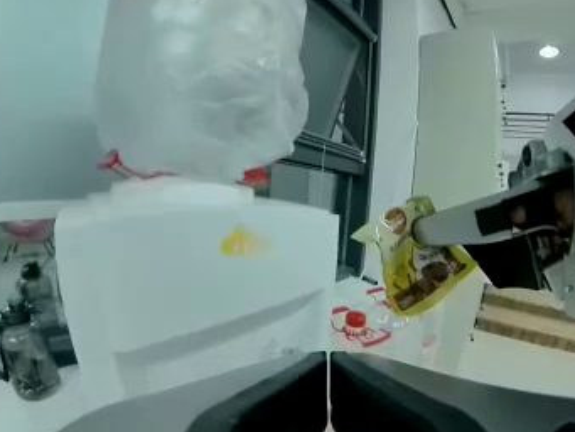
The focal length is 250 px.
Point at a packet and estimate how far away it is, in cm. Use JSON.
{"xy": [420, 275], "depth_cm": 19.3}
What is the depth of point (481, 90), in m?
1.141
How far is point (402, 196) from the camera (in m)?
1.443
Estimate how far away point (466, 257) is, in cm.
19.1
